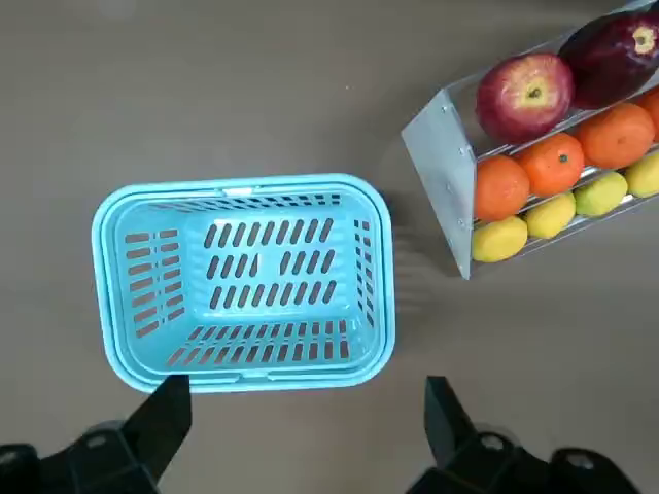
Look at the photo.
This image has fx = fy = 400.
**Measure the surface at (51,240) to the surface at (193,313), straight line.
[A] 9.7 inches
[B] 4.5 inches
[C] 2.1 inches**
[A]

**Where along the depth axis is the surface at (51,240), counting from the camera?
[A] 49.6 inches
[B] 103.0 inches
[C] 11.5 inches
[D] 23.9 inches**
[D]

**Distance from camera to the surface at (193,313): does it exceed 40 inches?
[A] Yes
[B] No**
[B]

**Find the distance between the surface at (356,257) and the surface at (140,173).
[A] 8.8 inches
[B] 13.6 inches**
[B]

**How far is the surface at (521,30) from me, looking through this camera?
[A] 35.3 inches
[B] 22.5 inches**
[B]

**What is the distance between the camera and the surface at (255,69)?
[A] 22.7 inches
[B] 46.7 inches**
[A]

